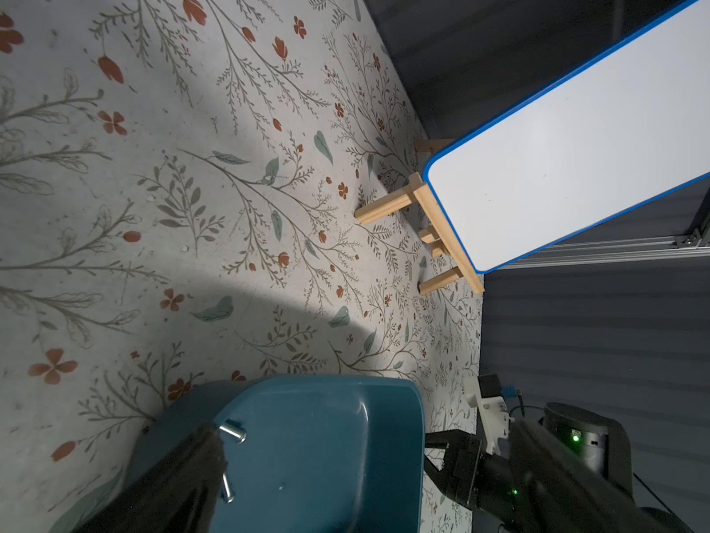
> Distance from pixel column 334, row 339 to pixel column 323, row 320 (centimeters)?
2.5 cm.
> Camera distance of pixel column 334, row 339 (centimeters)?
29.1 cm.
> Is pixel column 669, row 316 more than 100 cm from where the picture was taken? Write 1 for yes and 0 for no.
0
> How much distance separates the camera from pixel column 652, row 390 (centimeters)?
57.9 cm.
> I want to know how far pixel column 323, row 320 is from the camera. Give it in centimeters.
27.9 cm.
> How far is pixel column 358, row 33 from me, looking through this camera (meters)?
0.356 m.
